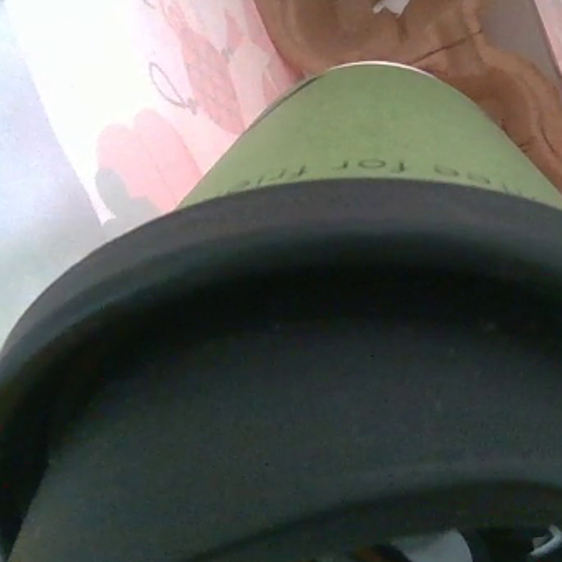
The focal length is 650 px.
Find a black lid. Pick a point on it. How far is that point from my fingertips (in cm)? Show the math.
Where the fingertips would meet: pixel (373, 489), depth: about 9.3 cm
Black lid: pixel (369, 369), depth: about 5.4 cm
Ahead = object depth - fingertip depth = 5.4 - 9.3 = -3.9 cm
Right of the fingertips: about -0.1 cm
Down from the fingertips: about -2.5 cm
Straight-line distance = sqrt(ahead^2 + right^2 + down^2) = sqrt((-3.9)^2 + (-0.1)^2 + (-2.5)^2) = 4.6 cm
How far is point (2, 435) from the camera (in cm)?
6.3
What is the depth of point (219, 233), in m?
0.055
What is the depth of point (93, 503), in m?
0.054
